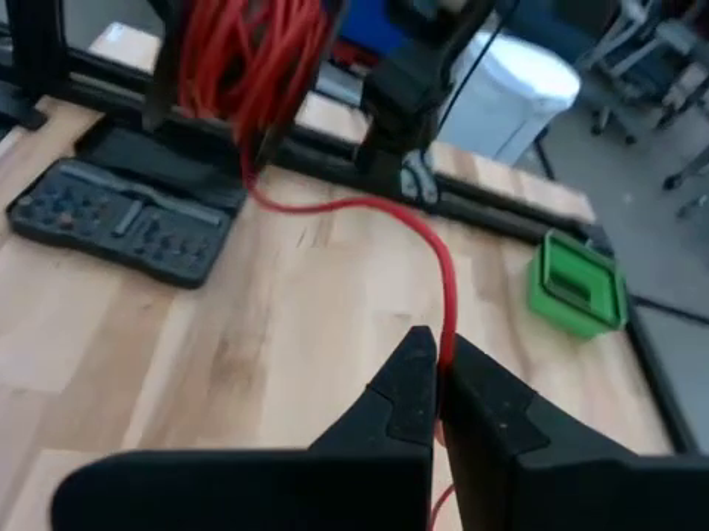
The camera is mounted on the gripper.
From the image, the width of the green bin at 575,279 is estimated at 12.9 cm.
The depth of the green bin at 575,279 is 62.2 cm.
